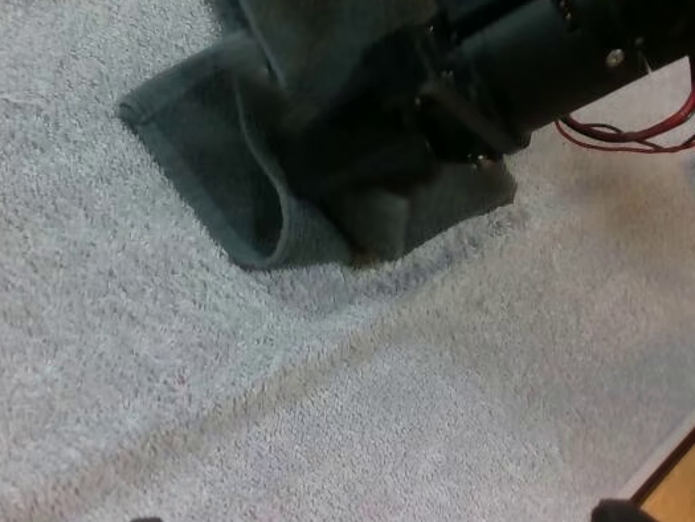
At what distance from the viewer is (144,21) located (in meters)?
0.329

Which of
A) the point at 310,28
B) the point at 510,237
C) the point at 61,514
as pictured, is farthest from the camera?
the point at 510,237

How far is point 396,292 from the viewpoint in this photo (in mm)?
360

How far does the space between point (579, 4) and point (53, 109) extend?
0.187 metres

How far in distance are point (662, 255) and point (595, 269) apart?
2.60 inches

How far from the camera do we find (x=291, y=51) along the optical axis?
0.349 meters

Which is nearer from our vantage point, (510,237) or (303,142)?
(303,142)

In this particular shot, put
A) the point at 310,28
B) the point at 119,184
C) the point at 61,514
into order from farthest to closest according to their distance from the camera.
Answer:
the point at 310,28 → the point at 119,184 → the point at 61,514

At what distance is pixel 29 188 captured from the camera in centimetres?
28.2

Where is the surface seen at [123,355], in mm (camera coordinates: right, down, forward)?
(-78, 33, 283)

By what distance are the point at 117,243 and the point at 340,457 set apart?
119mm

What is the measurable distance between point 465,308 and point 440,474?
0.260ft

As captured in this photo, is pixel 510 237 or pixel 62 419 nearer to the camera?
pixel 62 419

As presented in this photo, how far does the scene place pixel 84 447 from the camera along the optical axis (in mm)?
268

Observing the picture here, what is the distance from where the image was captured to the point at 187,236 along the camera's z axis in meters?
0.310

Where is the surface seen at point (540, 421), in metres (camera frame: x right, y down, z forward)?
(0.091, 0.076, 0.384)

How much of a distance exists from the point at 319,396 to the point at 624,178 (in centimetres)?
26.0

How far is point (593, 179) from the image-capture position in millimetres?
466

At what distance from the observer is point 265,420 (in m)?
0.306

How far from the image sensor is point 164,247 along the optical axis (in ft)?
0.996

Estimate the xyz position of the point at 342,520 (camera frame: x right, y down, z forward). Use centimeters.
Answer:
(-0.2, 9.9, 31.0)

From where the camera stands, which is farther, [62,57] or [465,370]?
[465,370]

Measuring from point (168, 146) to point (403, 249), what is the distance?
0.106 m
